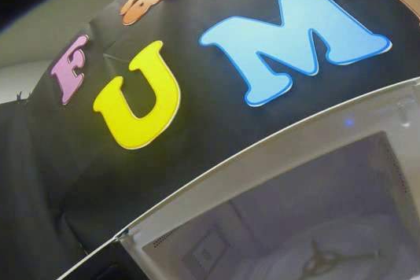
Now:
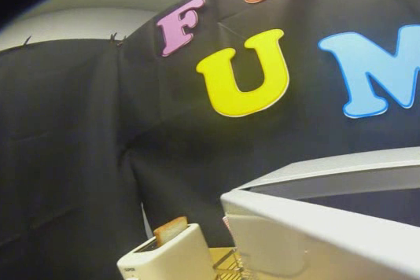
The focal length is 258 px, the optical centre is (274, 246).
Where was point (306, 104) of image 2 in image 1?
[206, 109]
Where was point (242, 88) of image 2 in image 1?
[138, 114]
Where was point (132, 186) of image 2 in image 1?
[77, 246]
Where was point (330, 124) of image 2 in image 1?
[237, 121]
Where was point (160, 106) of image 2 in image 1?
[74, 157]
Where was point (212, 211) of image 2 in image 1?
hidden
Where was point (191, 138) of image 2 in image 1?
[109, 181]
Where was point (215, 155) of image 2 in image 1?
[136, 192]
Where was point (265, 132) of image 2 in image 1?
[174, 152]
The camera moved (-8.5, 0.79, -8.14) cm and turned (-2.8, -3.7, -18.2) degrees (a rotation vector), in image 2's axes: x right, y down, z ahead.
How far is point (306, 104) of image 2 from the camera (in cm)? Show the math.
Same point in image 1: (206, 109)
Lens distortion: too large to triangulate
Estimated depth ≈ 55.4 cm
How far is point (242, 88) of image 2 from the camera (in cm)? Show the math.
Same point in image 1: (138, 114)
Lens distortion: too large to triangulate
Estimated depth ≈ 59.5 cm
